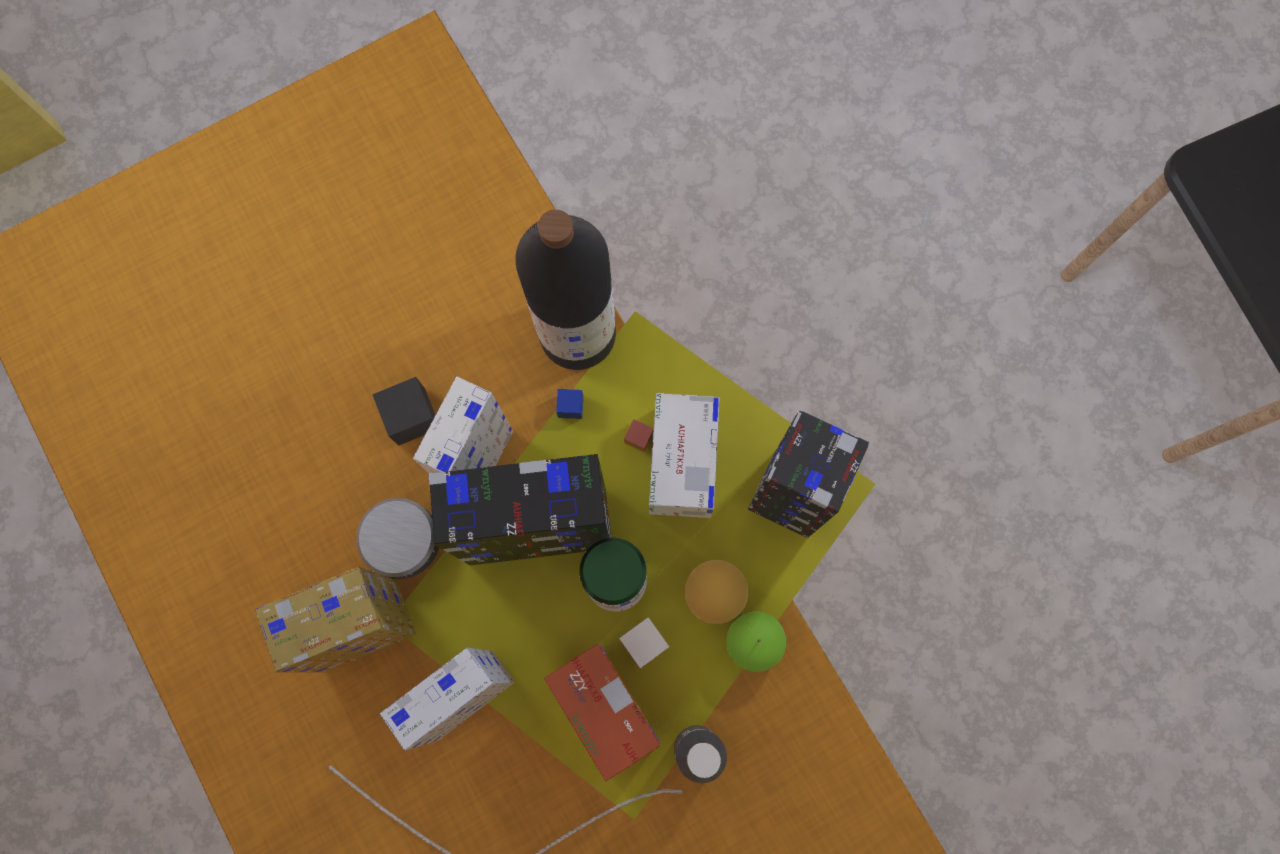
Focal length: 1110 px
What is the depth value of the bottle at pixel (700, 754)? (Unit: mm)
1016 mm, roughly.
From the bottle at pixel (700, 754), how far is the block at pixel (405, 410)? (Unit: mm)
Close to 477 mm.
How much farther from the viewer is the block at pixel (405, 410) than the point at (784, 449)? (Unit: mm)
About 168 mm.
Is the point at (495, 551) less than 800 mm out from the lens?
no
Measure the cube at pixel (644, 642) to the box at pixel (602, 712), straight line. (Unit: mm)
Best guess: 92 mm.
